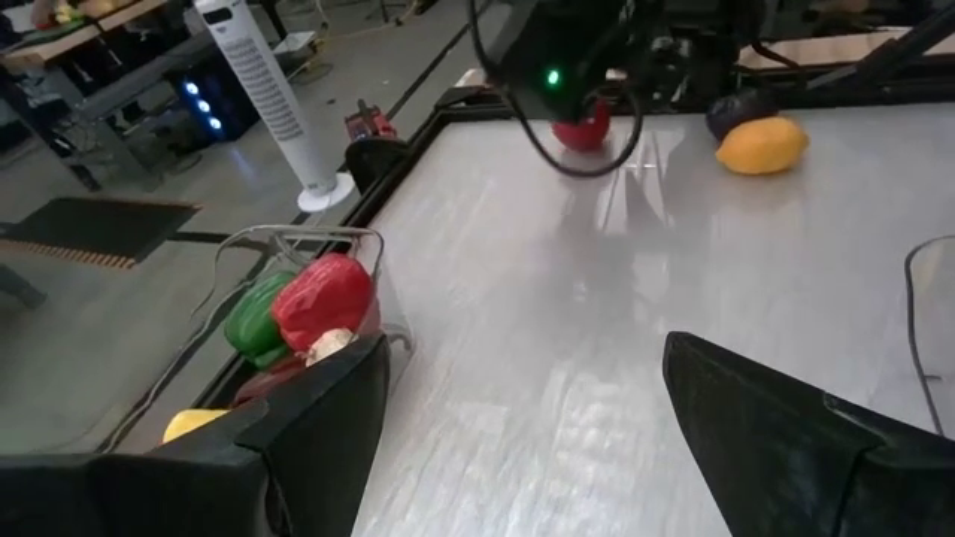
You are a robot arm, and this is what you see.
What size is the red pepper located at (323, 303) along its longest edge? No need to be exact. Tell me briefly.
close to 79 millimetres
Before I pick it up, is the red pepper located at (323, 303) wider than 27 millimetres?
yep
